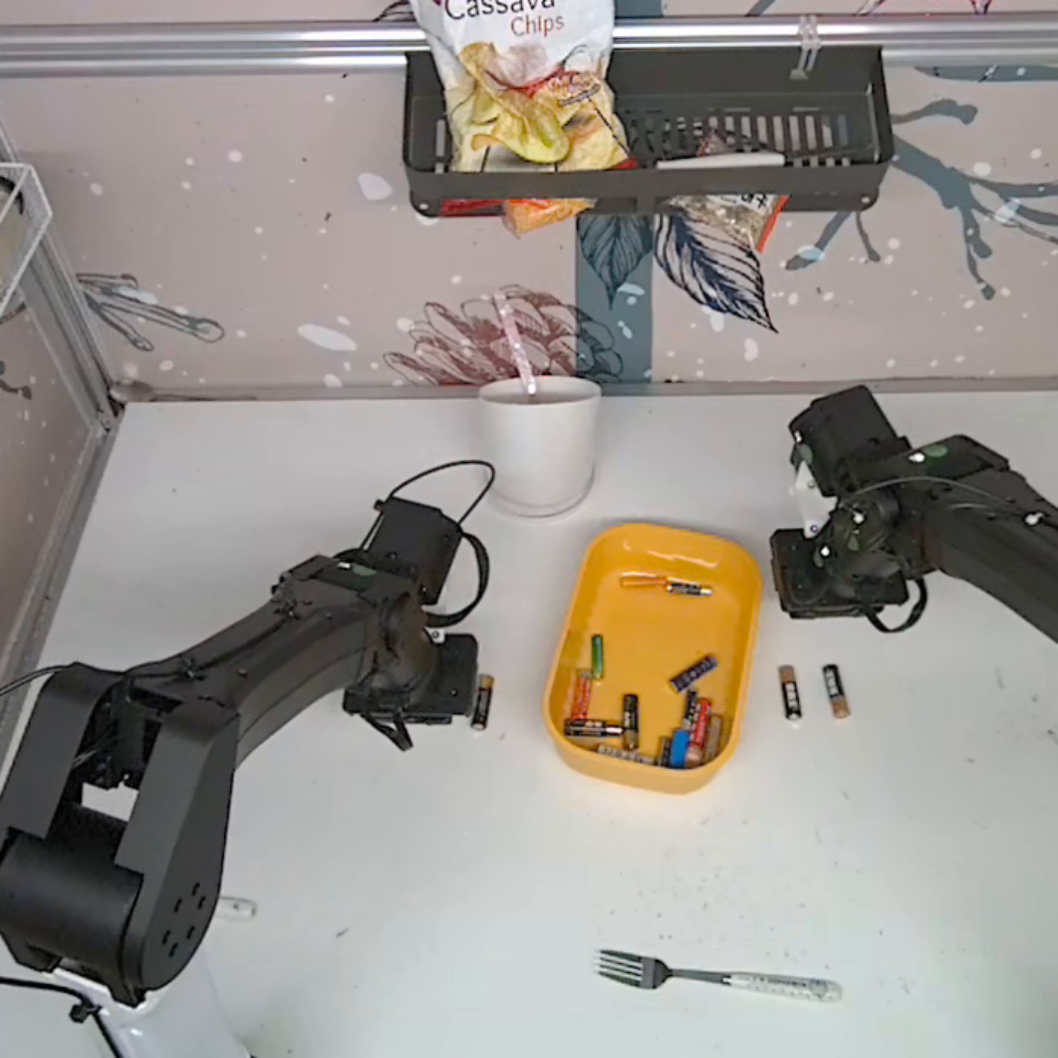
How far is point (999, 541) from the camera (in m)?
0.636
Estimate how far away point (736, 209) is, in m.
0.909
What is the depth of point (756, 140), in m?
1.082
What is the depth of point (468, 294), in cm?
120.5
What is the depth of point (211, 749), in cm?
48.8
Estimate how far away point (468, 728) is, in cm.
97.1
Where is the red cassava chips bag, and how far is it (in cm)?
(518, 38), 86.0 cm
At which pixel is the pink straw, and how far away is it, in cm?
(507, 318), 109.4 cm
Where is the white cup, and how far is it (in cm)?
(536, 438), 104.1 cm
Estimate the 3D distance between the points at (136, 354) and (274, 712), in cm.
78.8
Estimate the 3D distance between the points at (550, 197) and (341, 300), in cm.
38.2
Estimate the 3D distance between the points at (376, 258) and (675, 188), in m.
0.394
